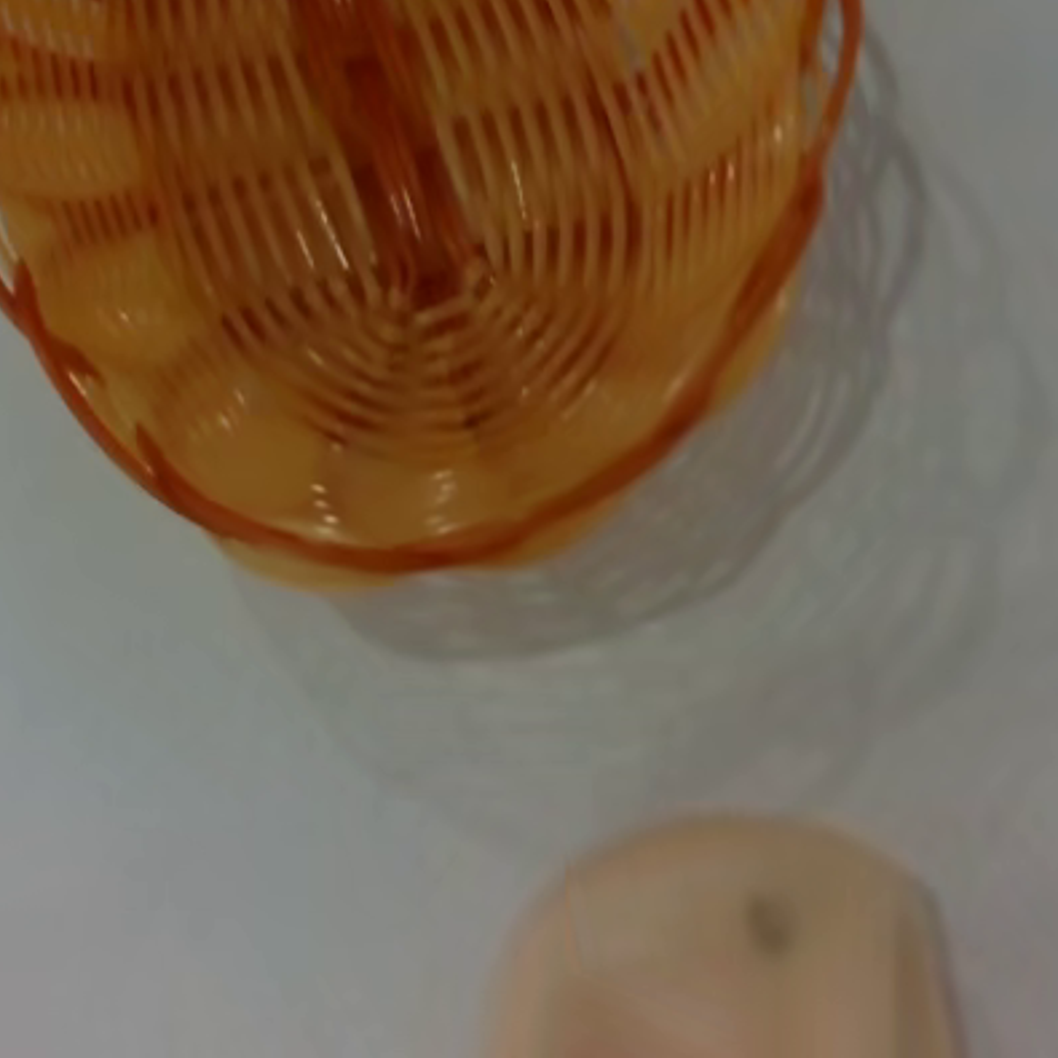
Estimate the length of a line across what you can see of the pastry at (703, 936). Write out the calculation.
Physical size ≈ 6.1 cm
Edges: (512, 936), (941, 936)
Size in pixels = 941 - 512 = 429 px
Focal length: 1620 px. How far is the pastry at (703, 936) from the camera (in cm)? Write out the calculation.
Depth = focal length · physical size / size in pixels = 1620 · 6.1 / 429 = 23.0 cm
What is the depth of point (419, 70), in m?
0.273
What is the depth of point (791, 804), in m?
0.244
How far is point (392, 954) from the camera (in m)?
0.243
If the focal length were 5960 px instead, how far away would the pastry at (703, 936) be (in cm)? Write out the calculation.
Depth = focal length · physical size / size in pixels = 5960 · 6.1 / 429 = 84.7 cm
